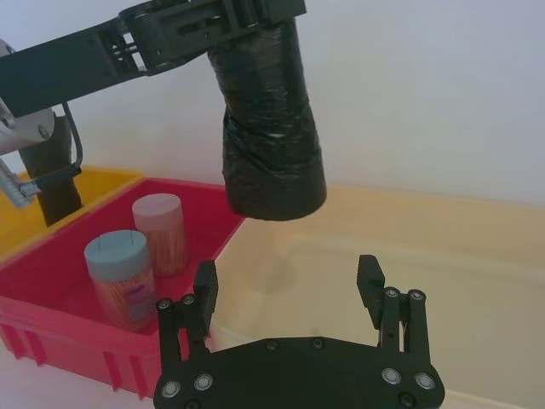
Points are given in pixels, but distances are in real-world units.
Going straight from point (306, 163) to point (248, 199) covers 0.04 meters.
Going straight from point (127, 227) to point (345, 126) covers 0.29 meters.
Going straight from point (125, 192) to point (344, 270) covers 0.28 meters.
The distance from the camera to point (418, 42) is 0.32 meters.
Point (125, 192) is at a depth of 0.41 meters.
